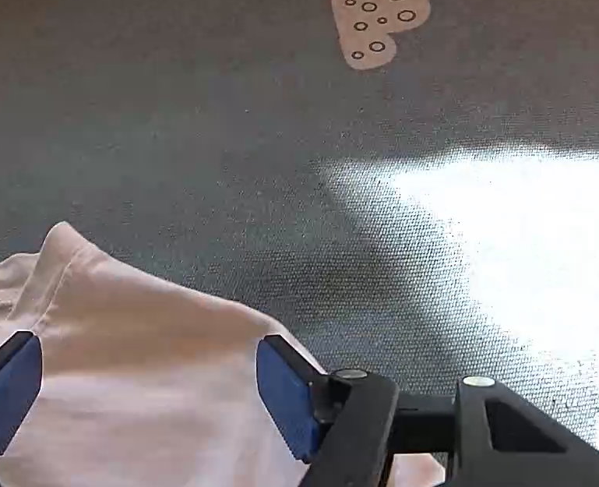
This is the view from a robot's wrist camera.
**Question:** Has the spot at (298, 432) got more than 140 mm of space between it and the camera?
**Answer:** no

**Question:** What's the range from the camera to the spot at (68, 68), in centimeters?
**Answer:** Around 31.0 cm.

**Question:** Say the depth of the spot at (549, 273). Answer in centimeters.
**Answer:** Looks like 20.5 cm.

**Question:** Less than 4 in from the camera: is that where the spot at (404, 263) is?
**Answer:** no

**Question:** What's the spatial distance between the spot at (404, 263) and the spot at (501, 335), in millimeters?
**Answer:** I get 46 mm.

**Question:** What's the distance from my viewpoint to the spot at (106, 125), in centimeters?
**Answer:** About 27.8 cm.

